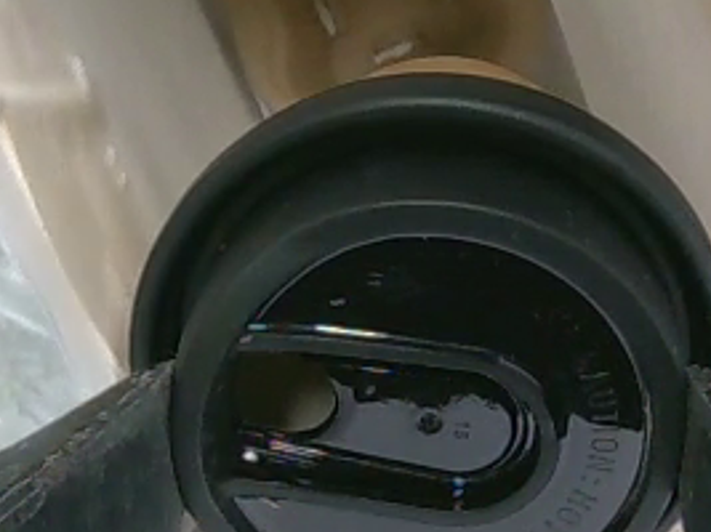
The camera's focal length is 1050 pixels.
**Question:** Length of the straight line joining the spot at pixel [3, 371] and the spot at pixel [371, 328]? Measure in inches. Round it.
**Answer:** 11

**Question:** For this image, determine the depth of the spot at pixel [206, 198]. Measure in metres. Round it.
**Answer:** 0.15

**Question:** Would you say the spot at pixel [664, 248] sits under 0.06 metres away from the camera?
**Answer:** no

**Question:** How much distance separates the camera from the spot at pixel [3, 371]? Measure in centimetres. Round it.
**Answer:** 39

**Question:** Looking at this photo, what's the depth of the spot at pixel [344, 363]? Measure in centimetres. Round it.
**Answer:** 14

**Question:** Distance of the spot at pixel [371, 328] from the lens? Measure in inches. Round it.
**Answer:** 5

